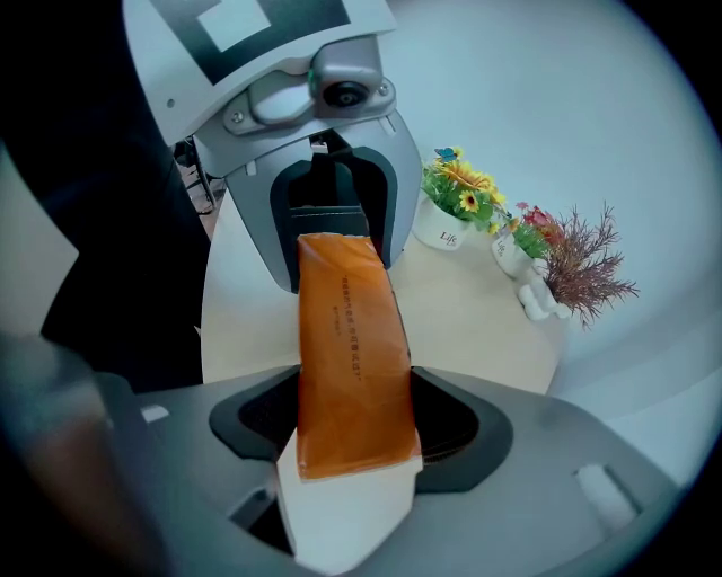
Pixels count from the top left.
Question: What depth does the camera see the surface at 214,247 at?
Answer: 21.3 cm

Question: How far does the camera sit from the pack?
Answer: 9.9 cm

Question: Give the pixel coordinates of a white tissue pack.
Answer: no white tissue pack in view

Question: Tell me how far it is between the surface at 271,250 and the surface at 219,225.
Answer: 24.1 cm

